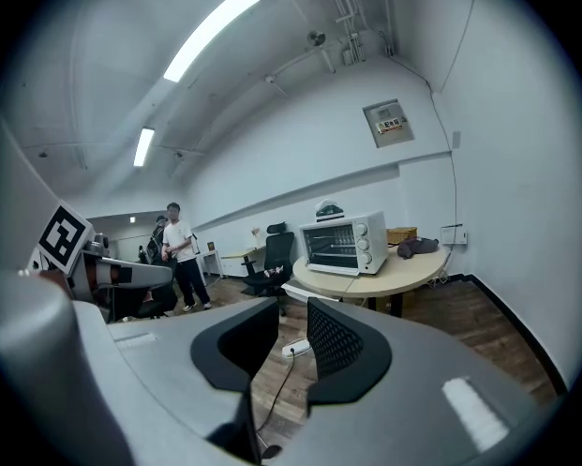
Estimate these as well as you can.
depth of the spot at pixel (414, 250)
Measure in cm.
61.9 centimetres
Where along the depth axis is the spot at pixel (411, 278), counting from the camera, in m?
0.436 metres
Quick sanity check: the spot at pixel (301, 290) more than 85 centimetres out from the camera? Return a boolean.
False
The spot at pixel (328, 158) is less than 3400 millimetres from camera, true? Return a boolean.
True
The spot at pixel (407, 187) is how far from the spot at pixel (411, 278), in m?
1.311 metres
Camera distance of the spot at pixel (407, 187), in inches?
48.7 inches
